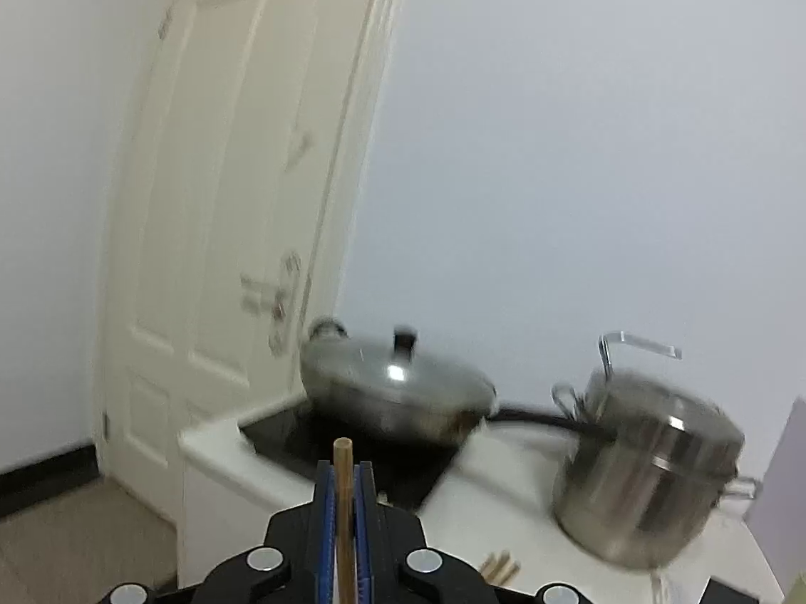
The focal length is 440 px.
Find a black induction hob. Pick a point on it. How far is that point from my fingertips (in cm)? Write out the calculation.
Where the fingertips would meet: at (345, 480), depth ≈ 13.1 cm
Black induction hob: at (296, 437), depth ≈ 60.5 cm
Forward = object depth - fingertip depth = 60.5 - 13.1 = 47.4 cm
Right of the fingertips ≈ -6.9 cm
Down from the fingertips ≈ 6.6 cm
Distance = √(forward² + right² + down²) = √(47.4² + (-6.9)² + 6.6²) = 48.4 cm
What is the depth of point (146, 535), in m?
1.32
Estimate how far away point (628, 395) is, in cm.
48.3
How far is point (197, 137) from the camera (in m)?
1.10
